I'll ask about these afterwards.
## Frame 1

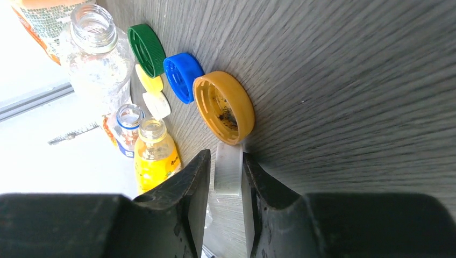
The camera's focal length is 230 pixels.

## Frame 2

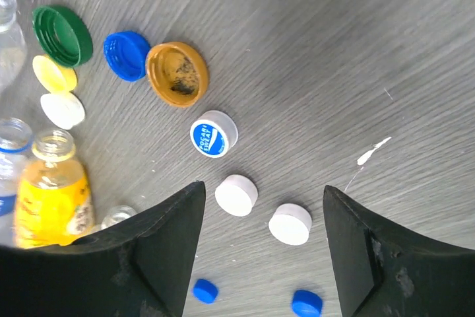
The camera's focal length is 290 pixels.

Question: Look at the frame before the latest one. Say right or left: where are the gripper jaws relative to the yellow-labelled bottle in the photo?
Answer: Right.

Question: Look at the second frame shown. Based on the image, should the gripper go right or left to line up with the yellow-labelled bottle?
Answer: Left.

